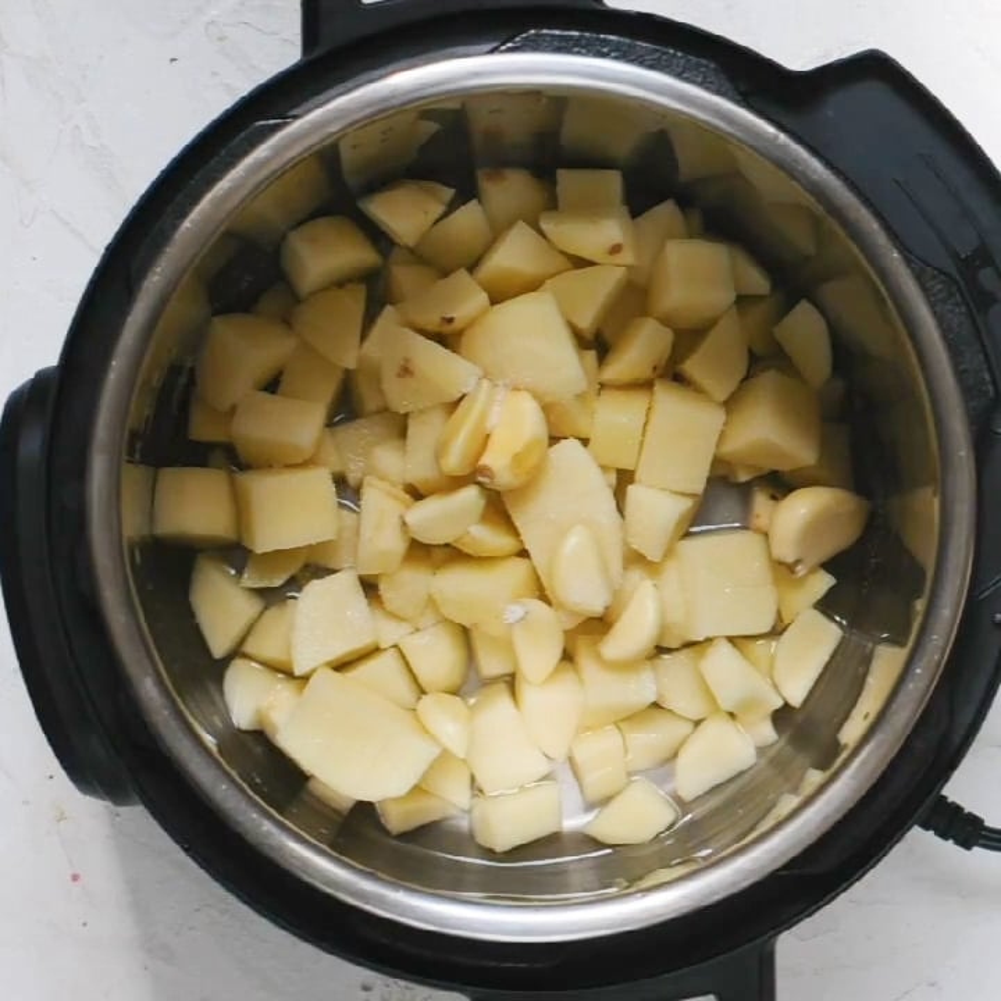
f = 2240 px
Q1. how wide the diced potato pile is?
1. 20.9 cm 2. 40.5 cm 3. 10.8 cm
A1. 1

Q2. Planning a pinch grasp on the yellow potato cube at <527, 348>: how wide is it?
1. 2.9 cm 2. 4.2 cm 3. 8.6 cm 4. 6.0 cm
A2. 1

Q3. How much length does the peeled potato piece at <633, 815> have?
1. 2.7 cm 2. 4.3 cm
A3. 1

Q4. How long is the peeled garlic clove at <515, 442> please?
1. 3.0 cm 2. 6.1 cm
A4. 1

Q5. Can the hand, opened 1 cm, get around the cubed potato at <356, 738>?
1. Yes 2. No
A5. 2

